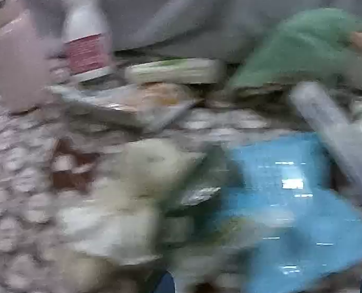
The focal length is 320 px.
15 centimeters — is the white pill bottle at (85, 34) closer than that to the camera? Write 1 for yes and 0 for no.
0
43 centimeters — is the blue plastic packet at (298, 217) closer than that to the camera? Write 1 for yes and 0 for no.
1
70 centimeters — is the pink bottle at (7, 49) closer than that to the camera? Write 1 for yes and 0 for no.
1
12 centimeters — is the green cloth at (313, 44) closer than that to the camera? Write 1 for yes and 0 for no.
0
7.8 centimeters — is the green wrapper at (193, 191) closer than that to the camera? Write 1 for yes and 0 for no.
0
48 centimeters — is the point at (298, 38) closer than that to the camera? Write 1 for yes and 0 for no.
1
